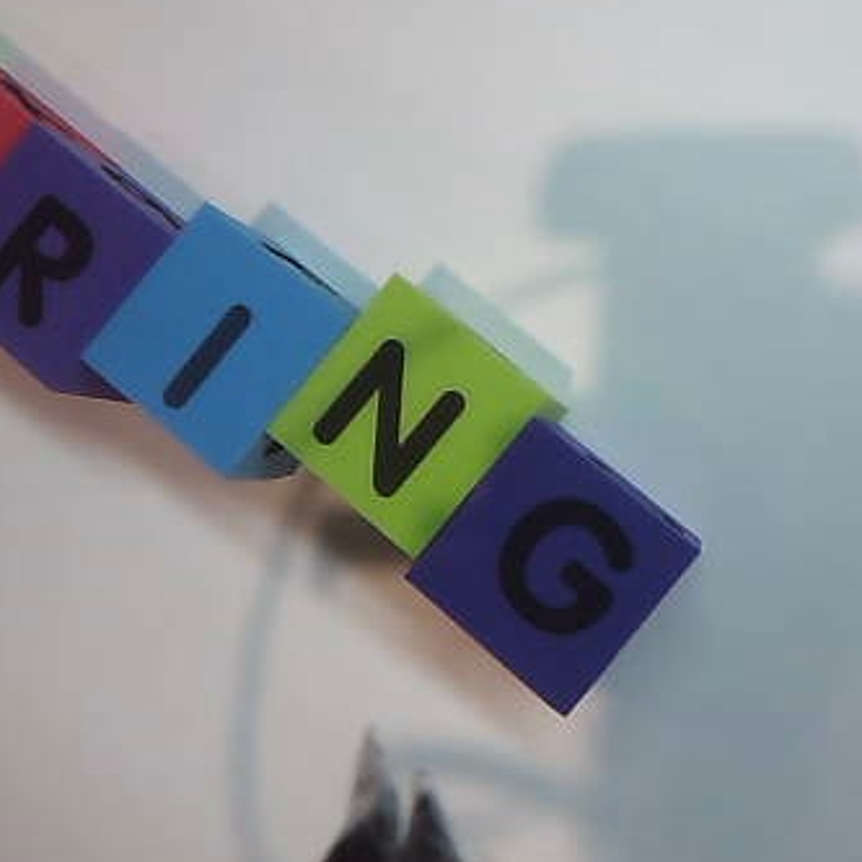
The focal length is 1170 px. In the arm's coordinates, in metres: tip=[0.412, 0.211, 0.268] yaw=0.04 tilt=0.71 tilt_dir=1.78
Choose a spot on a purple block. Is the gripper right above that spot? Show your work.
Purple block: at (555, 560)
Going straight down, the gripper lands at: (587, 635)
Error right in the picture ≈ -0.007 m
Error up in the picture ≈ 0.017 m
Picture right, in the arm's axes = (cos(yaw), sin(yaw)) = (cos(0.04), sin(0.04)) = (0.999, 0.040)
Picture up, in the arm's axes = (-sin(yaw), cos(yaw)) = (-0.040, 0.999)
Move = error right × picture right + error up × picture up = -0.007 × (0.999, 0.040) + 0.017 × (-0.040, 0.999) = (-0.008, 0.017) m
Target = tip + move = (0.412, 0.211) + (-0.008, 0.017) = (0.404, 0.228) m
Distance to move = √((-0.008)² + 0.017²) = 0.019 m
Lined up (within 0.02 m)? 0.019 < 0.02, so yes
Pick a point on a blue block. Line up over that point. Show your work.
Blue block: at (226, 327)
Going straight down, the gripper lands at: (587, 635)
Error right in the picture ≈ -0.090 m
Error up in the picture ≈ 0.072 m
Picture right, in the arm's axes = (cos(yaw), sin(yaw)) = (cos(0.04), sin(0.04)) = (0.999, 0.040)
Picture up, in the arm's axes = (-sin(yaw), cos(yaw)) = (-0.040, 0.999)
Move = error right × picture right + error up × picture up = -0.090 × (0.999, 0.040) + 0.072 × (-0.040, 0.999) = (-0.093, 0.068) m
Target = tip + move = (0.412, 0.211) + (-0.093, 0.068) = (0.319, 0.279) m
Distance to move = √((-0.093)² + 0.068²) = 0.115 m
Lined up already (within 0.02 m)? 0.115 ≥ 0.02, so no
